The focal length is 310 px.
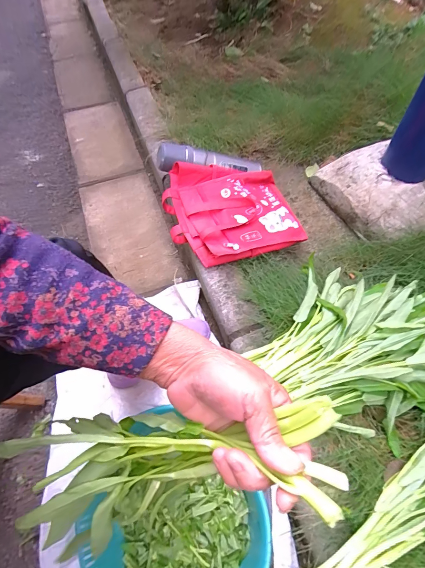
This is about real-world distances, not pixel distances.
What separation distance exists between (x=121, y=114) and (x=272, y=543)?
1388 millimetres

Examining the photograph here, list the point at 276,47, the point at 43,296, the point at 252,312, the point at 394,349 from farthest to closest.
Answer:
the point at 276,47 > the point at 252,312 > the point at 394,349 > the point at 43,296

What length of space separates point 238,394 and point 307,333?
0.386m

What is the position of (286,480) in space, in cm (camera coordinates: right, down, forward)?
(4.6, 12.2, 19.0)

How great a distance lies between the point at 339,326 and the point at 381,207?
0.372 metres

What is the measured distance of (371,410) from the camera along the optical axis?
0.540m

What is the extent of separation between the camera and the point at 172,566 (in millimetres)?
512

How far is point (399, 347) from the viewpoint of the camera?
0.514 m

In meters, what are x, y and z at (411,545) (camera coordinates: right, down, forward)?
(0.269, 0.353, 0.412)

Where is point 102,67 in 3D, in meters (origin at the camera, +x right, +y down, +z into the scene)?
(-0.562, -1.101, 1.555)

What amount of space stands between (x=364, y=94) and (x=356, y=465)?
108.6 centimetres

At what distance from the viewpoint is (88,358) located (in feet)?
0.776

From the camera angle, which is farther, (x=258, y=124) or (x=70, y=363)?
(x=258, y=124)

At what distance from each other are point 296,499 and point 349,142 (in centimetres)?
101.3

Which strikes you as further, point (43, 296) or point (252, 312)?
point (252, 312)

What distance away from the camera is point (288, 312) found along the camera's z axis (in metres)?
0.601

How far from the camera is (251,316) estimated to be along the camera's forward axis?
61.4cm

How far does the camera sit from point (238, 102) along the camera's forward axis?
3.547ft

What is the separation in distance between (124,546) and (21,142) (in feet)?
4.553

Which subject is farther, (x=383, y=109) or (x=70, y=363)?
(x=383, y=109)

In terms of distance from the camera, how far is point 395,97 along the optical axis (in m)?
0.960

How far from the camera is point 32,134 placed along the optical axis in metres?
1.263

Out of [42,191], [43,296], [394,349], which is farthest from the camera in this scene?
[42,191]
